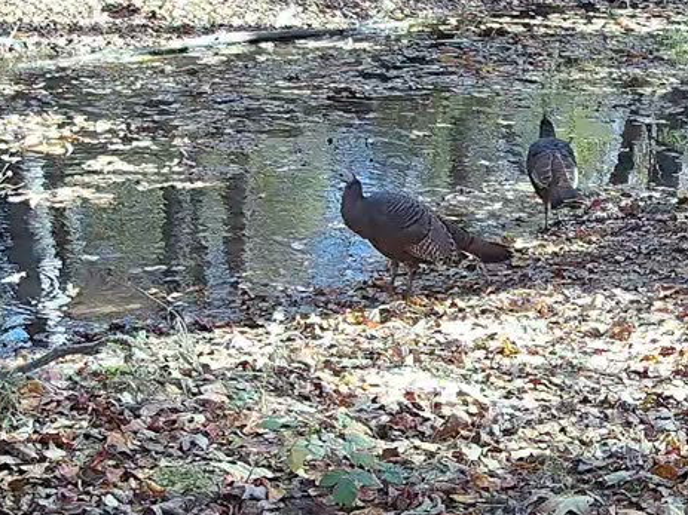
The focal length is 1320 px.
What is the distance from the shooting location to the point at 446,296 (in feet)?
31.5

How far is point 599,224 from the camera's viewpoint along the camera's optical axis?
11398 mm

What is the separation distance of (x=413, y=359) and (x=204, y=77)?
10.1 m

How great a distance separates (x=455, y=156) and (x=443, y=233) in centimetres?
409

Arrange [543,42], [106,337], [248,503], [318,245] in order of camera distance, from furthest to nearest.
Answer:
[543,42]
[318,245]
[106,337]
[248,503]

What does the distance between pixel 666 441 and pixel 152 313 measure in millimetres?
4569

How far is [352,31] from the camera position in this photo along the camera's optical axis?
65.9 ft

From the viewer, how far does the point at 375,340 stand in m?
8.45

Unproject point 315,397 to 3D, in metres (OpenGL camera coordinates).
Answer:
(-0.14, -0.75, -7.16)

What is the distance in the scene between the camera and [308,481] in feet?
19.0

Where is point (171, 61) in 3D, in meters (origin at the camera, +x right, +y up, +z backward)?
(-2.32, 2.67, -18.33)

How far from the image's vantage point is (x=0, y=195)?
40.0 ft

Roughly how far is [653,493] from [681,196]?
7.13 meters

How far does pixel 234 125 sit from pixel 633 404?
29.2 ft

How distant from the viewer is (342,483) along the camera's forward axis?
17.9ft

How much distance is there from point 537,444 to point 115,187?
23.7ft

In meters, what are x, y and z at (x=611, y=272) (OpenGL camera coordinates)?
(2.03, -0.11, -9.89)

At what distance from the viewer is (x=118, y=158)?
13632mm

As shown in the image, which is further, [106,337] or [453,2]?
[453,2]

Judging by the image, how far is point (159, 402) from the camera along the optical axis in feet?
23.0

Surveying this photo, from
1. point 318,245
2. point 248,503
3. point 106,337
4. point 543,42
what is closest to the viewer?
point 248,503

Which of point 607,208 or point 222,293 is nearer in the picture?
point 222,293
